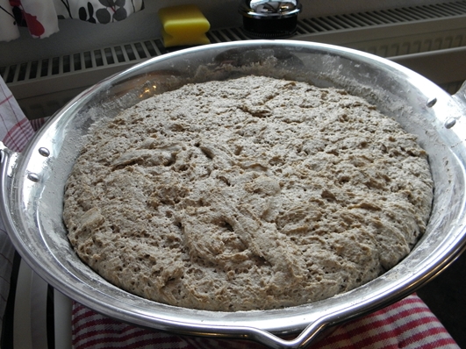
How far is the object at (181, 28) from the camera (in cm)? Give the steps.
Opposite edges: (161, 26), (210, 26)
Actual size ≈ 8.0 cm
Size in pixels = 210 − 161 = 49 px
Focal length ≈ 430 px
Depth = focal length × actual size / size in pixels = 430 × 8.0 / 49 = 70.2 cm
